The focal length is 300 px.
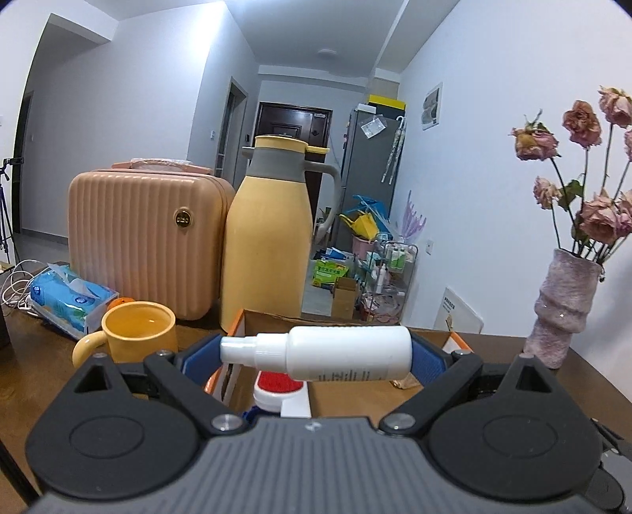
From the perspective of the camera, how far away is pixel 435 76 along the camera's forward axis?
6.262ft

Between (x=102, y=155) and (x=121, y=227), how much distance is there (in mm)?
2926

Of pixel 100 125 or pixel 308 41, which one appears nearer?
pixel 100 125

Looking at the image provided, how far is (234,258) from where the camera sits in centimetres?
42.8

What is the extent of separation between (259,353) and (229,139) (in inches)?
164.73

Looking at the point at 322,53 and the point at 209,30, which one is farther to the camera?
the point at 322,53

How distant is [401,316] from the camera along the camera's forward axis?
211.5 centimetres

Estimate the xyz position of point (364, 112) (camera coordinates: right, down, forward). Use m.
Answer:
(0.515, -1.547, 2.727)

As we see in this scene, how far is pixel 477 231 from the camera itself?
4.137ft

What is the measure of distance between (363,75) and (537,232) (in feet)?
13.01

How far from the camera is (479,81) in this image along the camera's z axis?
122.0 centimetres

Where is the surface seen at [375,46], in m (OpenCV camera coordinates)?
(0.715, -2.569, 2.752)

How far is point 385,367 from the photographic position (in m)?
0.13

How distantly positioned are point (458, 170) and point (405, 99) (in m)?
1.80

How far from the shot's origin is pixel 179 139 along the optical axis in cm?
234.9

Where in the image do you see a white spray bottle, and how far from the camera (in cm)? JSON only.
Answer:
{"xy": [335, 353], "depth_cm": 13.1}

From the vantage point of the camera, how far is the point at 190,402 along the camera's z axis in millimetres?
65

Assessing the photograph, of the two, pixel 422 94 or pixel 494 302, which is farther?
pixel 422 94

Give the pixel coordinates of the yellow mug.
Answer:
(138,332)
